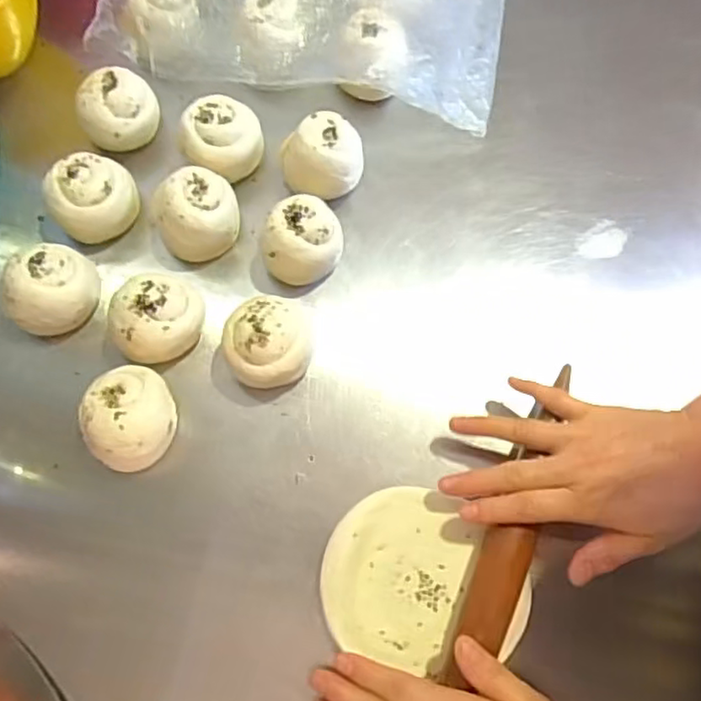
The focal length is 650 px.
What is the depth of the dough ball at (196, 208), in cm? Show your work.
Edges: (196, 166), (196, 263)
Actual span ~ 7.6 cm
Span in the image = 263 - 166 = 97 px
Distance = focal length * actual span / span in the image = 650 * 7.6 / 97 = 50.9 cm
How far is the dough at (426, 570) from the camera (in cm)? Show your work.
Edges: (319, 584), (532, 585)
Actual span ~ 13.9 cm
Span in the image = sqrt((532 - 319)**2 + (585 - 584)**2) = 213 px
Distance = focal length * actual span / span in the image = 650 * 13.9 / 213 = 42.4 cm
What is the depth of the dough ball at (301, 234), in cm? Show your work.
Edges: (300, 194), (300, 286)
Actual span ~ 7.0 cm
Span in the image = 286 - 194 = 92 px
Distance = focal length * actual span / span in the image = 650 * 7.0 / 92 = 49.5 cm
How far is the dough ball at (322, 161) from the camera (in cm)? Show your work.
Edges: (324, 110), (325, 201)
Actual span ~ 7.3 cm
Span in the image = sqrt((325 - 324)**2 + (201 - 110)**2) = 91 px
Distance = focal length * actual span / span in the image = 650 * 7.3 / 91 = 52.1 cm
